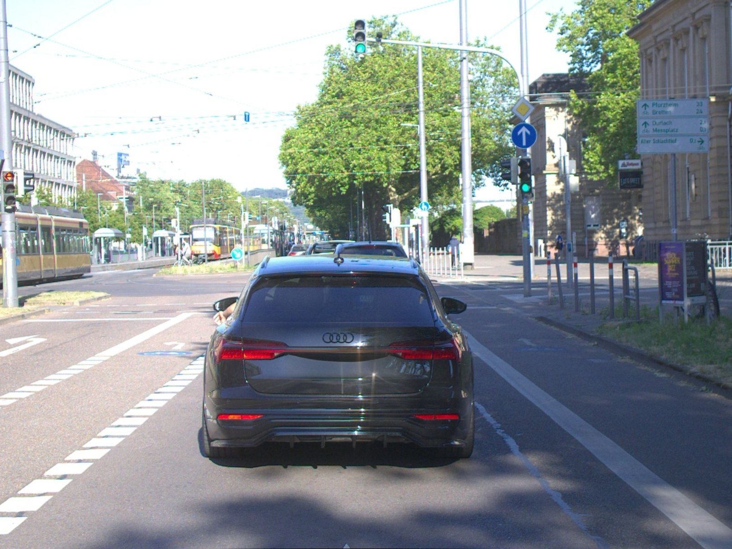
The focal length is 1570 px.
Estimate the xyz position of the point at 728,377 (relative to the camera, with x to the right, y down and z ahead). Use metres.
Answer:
(3.60, 1.01, 15.64)

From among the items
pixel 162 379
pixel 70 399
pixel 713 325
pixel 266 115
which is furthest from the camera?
pixel 266 115

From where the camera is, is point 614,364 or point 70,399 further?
point 614,364

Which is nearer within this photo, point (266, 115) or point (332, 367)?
point (332, 367)

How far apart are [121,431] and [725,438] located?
472 cm

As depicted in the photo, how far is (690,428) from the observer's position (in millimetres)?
12536

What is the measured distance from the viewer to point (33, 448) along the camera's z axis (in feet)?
37.5

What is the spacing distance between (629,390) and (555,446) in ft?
13.6

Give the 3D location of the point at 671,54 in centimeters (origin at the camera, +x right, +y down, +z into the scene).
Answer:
(1264, -903, 6492)

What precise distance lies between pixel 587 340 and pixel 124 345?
6.68m

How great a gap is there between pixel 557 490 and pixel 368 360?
55.9 inches

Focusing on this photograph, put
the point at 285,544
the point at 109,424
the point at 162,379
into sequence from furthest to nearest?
the point at 162,379 → the point at 109,424 → the point at 285,544

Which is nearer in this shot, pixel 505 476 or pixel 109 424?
pixel 505 476

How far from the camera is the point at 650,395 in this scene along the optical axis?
15.2 metres

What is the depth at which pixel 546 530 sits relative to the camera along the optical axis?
8330mm

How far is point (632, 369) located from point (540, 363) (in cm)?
131

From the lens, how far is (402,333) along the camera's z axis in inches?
387

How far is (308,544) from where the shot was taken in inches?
308

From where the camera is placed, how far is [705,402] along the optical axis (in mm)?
14595

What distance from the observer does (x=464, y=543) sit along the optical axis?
7.95 m

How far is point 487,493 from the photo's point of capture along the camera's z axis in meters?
9.60

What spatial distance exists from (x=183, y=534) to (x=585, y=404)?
6.87 meters

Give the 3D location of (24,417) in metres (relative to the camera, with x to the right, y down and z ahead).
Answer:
(-2.93, 1.22, 13.41)
